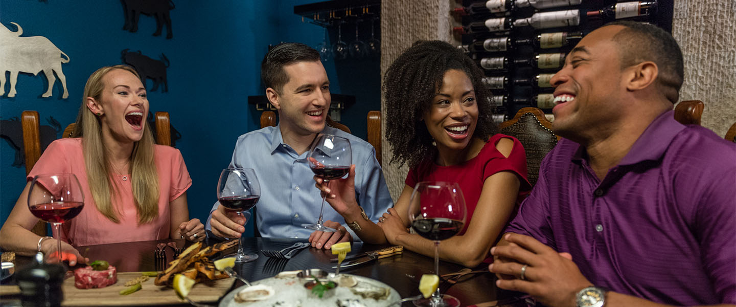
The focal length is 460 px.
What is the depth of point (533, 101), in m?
3.018
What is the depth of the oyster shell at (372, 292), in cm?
94.9
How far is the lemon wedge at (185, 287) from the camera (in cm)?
92.2
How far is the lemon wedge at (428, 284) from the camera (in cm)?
88.8
